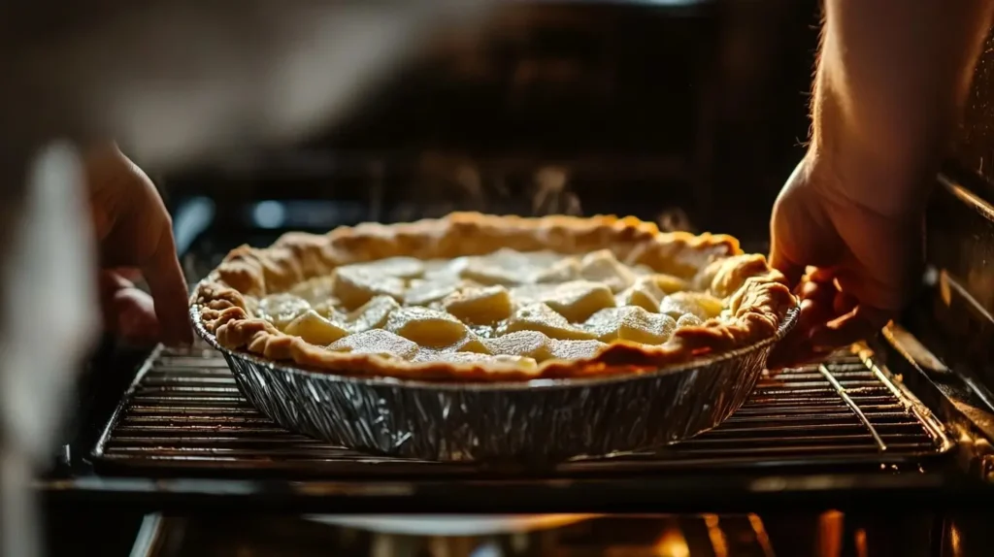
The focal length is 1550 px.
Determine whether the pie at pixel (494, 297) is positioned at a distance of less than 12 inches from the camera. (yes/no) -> No.
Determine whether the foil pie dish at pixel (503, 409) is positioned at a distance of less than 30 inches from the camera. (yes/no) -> Yes.
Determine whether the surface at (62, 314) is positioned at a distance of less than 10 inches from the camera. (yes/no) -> No.
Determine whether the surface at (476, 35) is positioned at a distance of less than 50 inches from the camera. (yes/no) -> Yes.
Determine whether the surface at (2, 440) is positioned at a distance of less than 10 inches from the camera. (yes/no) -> No.
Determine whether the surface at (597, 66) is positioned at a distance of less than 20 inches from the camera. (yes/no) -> No.
